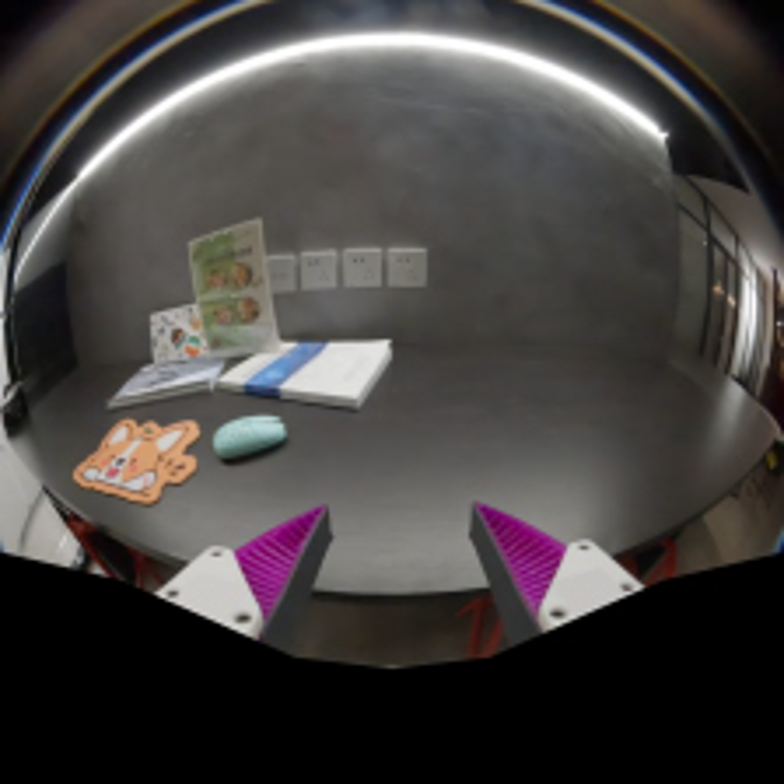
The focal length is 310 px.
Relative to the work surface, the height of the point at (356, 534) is 0.0 cm.
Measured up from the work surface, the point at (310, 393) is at 1.8 cm.
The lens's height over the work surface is 24.5 cm.
